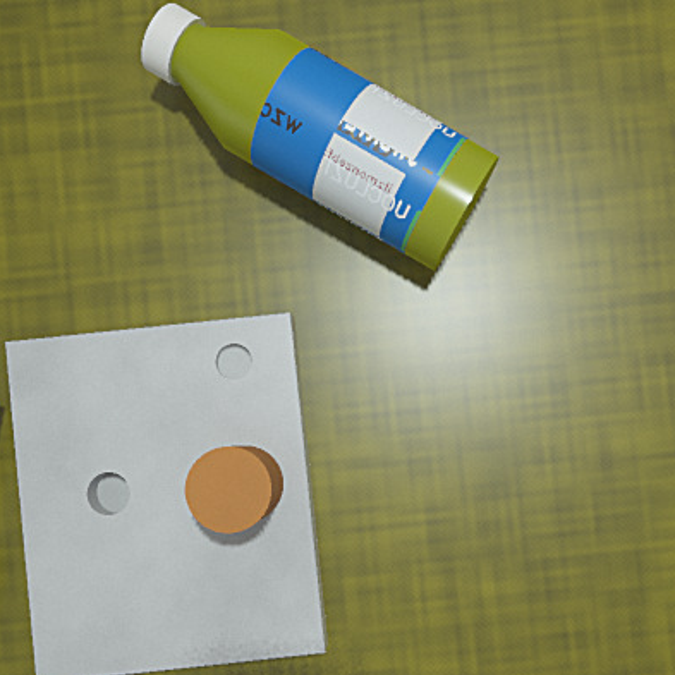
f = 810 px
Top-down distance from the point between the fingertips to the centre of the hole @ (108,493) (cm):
12.8
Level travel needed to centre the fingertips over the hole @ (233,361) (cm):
11.3
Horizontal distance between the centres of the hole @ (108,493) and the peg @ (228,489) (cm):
6.0
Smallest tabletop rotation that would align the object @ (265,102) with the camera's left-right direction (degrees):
31
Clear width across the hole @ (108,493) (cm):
1.9
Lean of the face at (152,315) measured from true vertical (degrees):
90
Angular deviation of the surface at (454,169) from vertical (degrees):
77
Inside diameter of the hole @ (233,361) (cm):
1.6
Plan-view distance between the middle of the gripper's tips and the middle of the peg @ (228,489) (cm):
7.3
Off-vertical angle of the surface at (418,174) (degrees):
83
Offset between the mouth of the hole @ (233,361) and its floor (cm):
0.5
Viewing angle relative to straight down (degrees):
8
